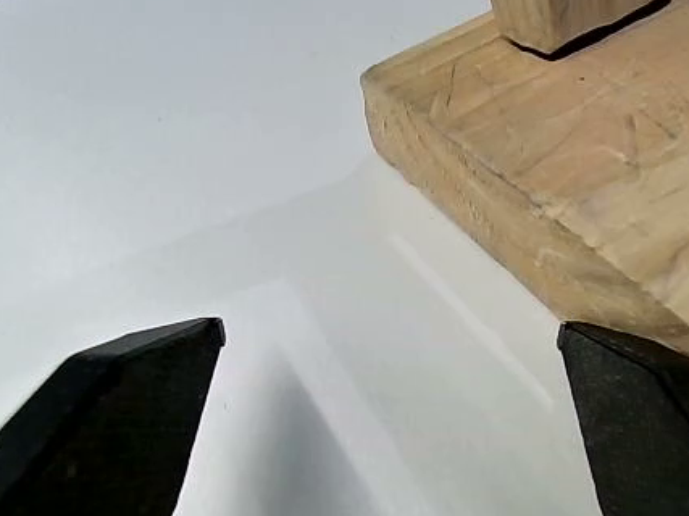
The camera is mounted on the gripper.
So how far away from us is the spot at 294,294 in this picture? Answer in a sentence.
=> The camera's distance to the spot at 294,294 comes out to 0.144m.
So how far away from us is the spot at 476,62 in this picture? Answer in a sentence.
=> The camera's distance to the spot at 476,62 comes out to 0.139m.
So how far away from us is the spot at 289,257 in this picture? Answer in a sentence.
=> The camera's distance to the spot at 289,257 comes out to 0.154m.
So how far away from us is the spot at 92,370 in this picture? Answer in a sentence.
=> The camera's distance to the spot at 92,370 comes out to 0.071m.
